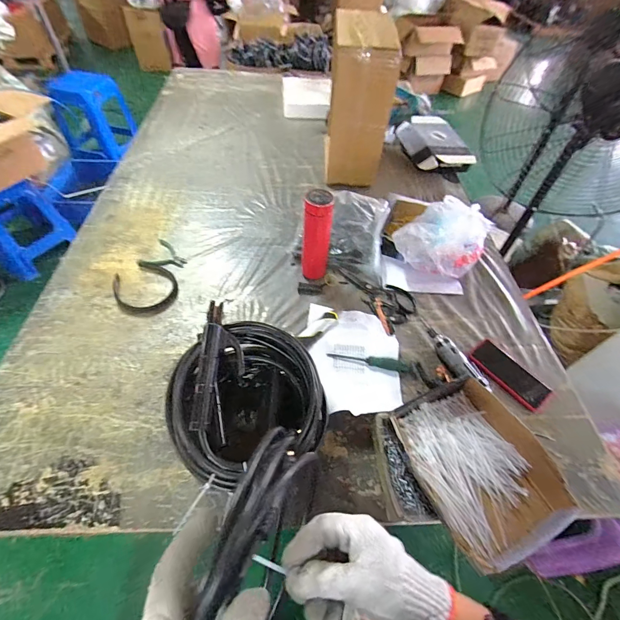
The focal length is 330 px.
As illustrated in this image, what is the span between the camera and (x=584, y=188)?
55.90 inches

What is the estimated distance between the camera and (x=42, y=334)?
73.8 cm

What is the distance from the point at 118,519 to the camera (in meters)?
0.552

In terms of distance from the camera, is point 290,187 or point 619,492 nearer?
point 619,492

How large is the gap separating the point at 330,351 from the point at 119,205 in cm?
80.1

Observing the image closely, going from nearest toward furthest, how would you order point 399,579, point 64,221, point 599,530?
1. point 399,579
2. point 599,530
3. point 64,221

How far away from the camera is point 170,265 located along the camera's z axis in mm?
877

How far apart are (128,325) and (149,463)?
31.5 cm

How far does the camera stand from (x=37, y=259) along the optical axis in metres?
1.812

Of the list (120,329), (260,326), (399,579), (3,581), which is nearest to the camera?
(399,579)

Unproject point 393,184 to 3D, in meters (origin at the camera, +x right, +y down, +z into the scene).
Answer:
(0.301, -0.453, 1.206)

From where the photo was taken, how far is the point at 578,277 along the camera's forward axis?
1648mm

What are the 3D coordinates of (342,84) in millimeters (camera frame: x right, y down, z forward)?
(92, -637, 942)

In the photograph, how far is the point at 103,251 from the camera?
89.5 centimetres

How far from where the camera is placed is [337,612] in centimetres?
30.2

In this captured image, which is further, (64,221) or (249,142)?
(64,221)

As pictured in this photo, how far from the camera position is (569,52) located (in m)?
1.592

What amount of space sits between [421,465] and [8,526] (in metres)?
0.674

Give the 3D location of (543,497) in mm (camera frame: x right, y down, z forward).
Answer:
(381, 306, 545)

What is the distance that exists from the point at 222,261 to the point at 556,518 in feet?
2.783

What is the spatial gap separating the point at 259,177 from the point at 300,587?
1.123 m

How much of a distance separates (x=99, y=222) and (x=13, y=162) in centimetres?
99.9

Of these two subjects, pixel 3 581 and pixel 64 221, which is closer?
pixel 3 581
